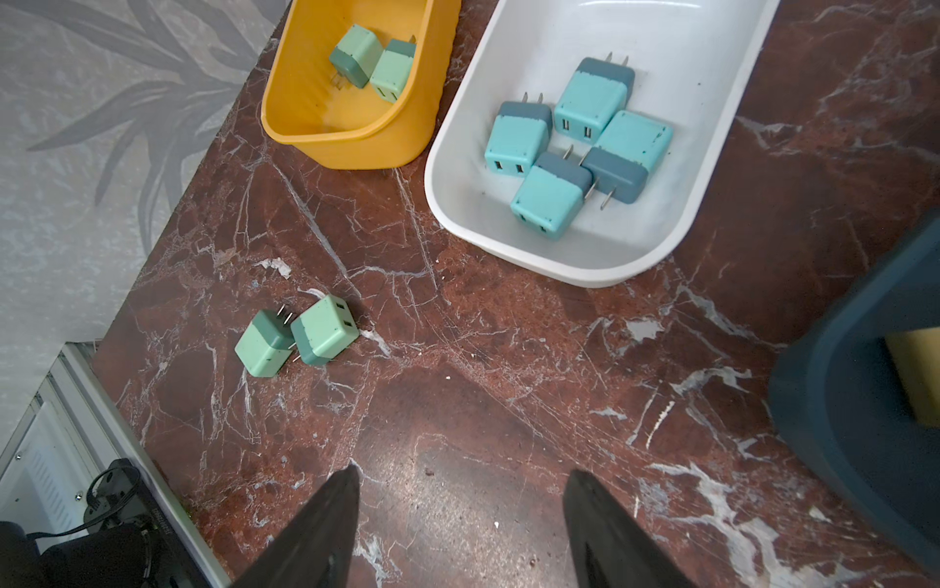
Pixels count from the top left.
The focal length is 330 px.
- fingertip plane to the loose green plugs at <326, 329> (centimeters): 17.2
- the loose green plugs at <326, 329> left/right from fingers (centimeters; use signs: + is right): -11.2
